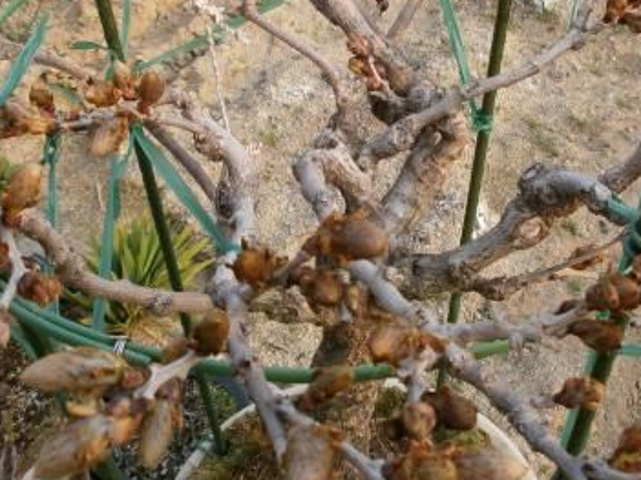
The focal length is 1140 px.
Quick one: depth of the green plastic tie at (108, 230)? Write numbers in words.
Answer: sixty-six centimetres
